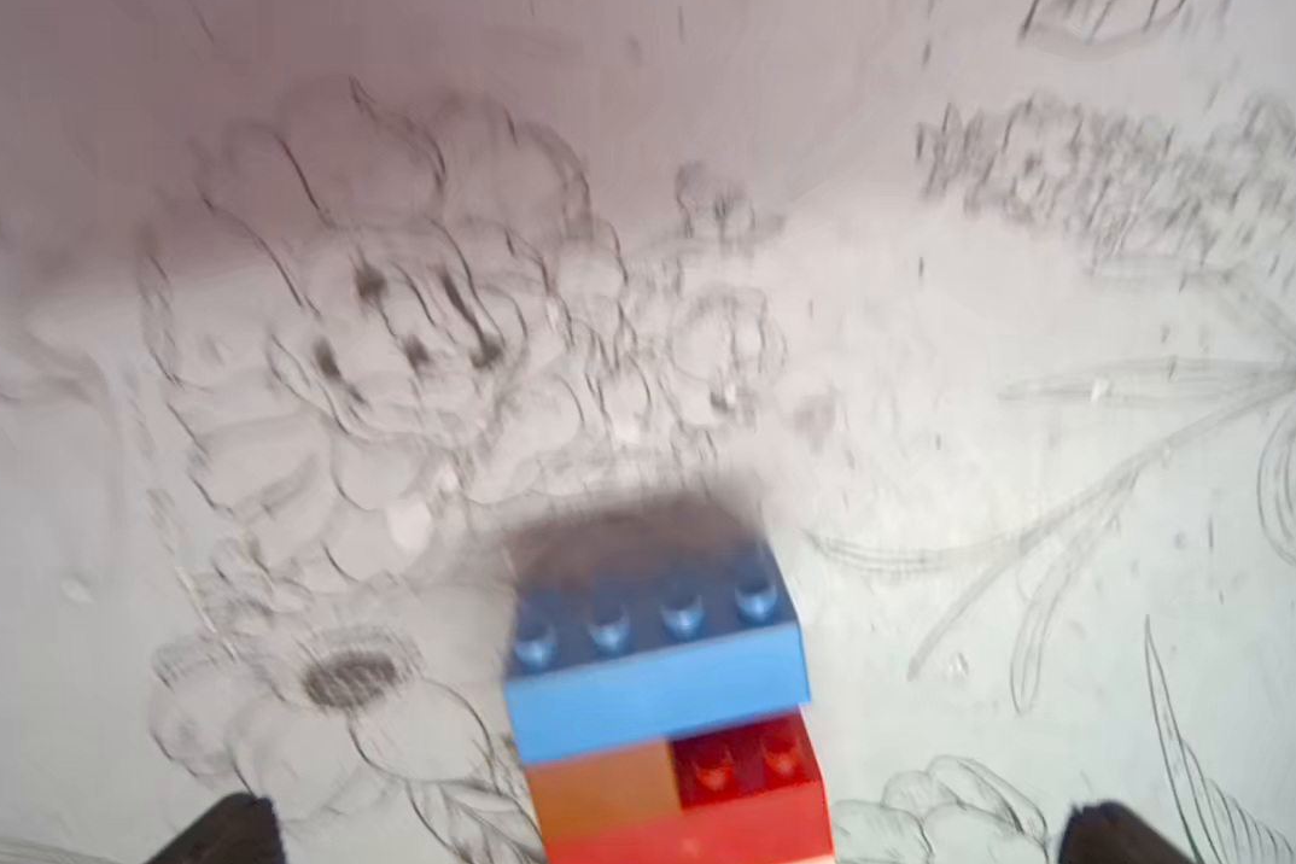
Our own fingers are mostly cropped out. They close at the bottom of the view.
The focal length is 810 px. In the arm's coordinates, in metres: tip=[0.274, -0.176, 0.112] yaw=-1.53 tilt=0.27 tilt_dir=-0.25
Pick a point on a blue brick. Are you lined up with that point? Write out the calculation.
Blue brick: at (663, 655)
Where the gripper would land: (646, 516)
Offset right in the picture ≈ 0.001 m
Offset up in the picture ≈ -0.016 m
Picture right, in the arm's axes = (cos(yaw), sin(yaw)) = (cos(-1.53), sin(-1.53)) = (0.041, -0.999)
Picture up, in the arm's axes = (-sin(yaw), cos(yaw)) = (0.999, 0.041)
Move = offset right × picture right + offset up × picture up = 0.001 × (0.041, -0.999) + (-0.016) × (0.999, 0.041) = (-0.016, -0.002) m
Target = tip + move = (0.274, -0.176) + (-0.016, -0.002) = (0.258, -0.178) m
Length of the move = √((-0.016)² + (-0.002)²) = 0.016 m
Lined up (within 0.02 m)? 0.016 < 0.02, so yes
